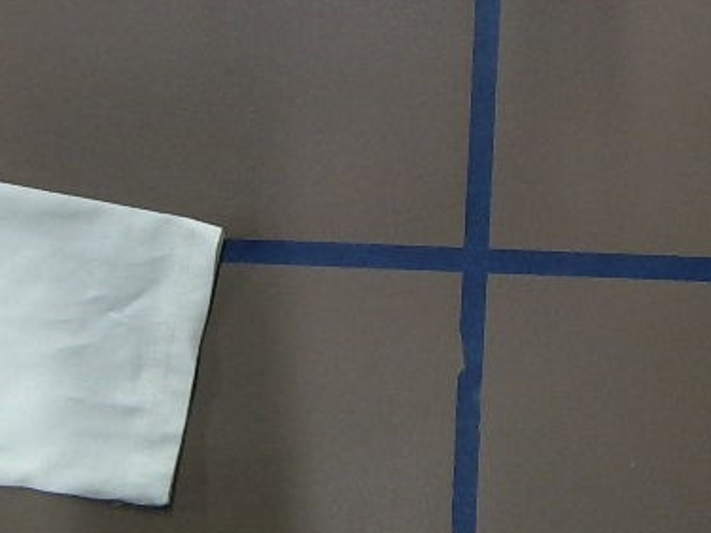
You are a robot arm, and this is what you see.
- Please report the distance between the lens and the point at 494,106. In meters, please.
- 0.348 m
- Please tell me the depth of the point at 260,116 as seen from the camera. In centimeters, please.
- 35.1 cm
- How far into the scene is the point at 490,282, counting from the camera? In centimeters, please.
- 35.5 cm
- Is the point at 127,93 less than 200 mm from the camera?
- nope
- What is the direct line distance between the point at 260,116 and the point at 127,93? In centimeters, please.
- 5.5 cm
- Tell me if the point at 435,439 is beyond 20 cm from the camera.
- yep
